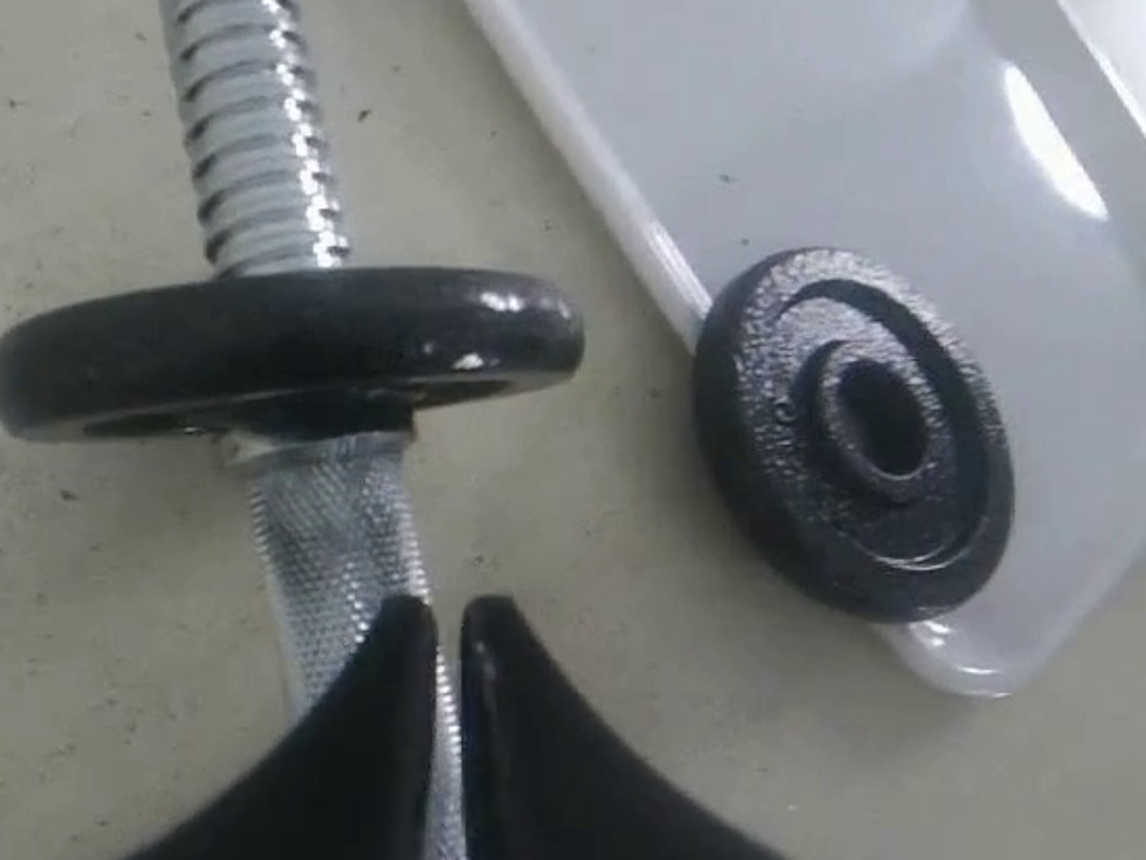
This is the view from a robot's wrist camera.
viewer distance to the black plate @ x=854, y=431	9 inches.
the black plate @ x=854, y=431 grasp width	4 inches.
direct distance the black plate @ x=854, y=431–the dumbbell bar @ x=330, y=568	6 inches.
